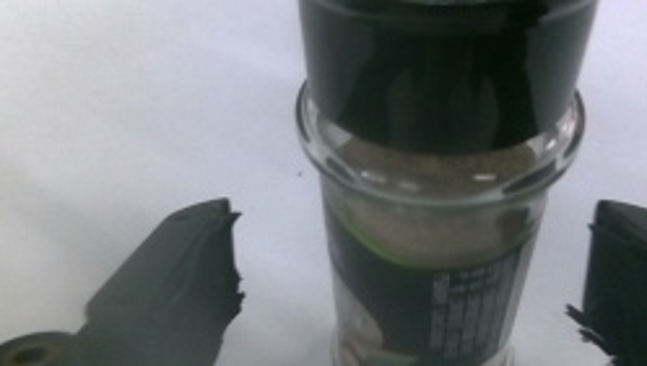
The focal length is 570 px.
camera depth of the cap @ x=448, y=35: 6 centimetres
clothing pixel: not in frame
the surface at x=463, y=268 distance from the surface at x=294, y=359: 7 centimetres
